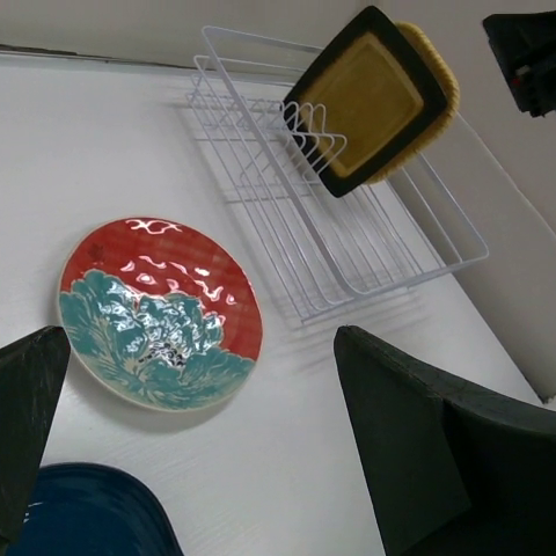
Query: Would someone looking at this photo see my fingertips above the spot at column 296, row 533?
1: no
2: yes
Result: 2
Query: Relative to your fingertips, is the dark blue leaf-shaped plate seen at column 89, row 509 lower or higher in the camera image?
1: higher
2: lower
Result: 2
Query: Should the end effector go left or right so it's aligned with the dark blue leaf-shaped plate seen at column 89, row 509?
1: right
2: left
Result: 2
